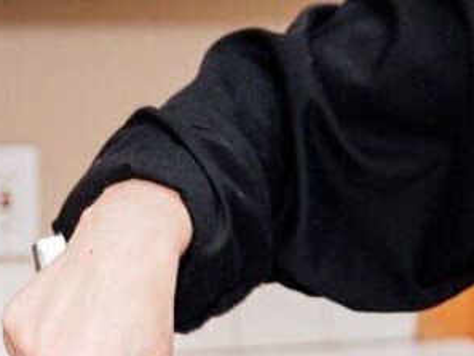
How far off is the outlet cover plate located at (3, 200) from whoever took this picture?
The depth is 2.28 m.

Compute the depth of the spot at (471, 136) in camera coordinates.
Roughly 1.58 m from the viewpoint.

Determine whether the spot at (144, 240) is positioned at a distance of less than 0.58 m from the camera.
nope

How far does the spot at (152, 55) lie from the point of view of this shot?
Its depth is about 2.31 m.

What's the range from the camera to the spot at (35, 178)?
2.28 m from the camera.

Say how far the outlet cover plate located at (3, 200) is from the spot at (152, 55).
approx 0.21 m

